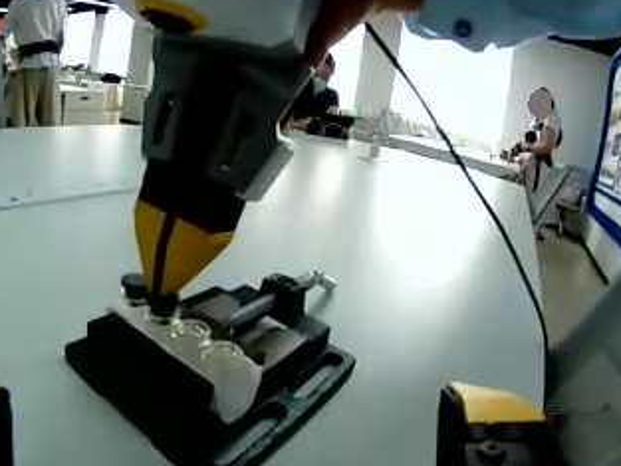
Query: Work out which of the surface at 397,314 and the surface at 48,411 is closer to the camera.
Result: The surface at 48,411 is nearer the lens.
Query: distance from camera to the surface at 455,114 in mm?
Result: Approximately 4896 millimetres.
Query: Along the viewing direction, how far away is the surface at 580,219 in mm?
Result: It's roughly 4315 millimetres from the lens.
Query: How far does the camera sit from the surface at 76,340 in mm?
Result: Roughly 248 millimetres.
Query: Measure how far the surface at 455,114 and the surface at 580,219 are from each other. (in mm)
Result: 2063 millimetres or so.
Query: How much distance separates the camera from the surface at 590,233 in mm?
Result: It's about 4016 millimetres away.
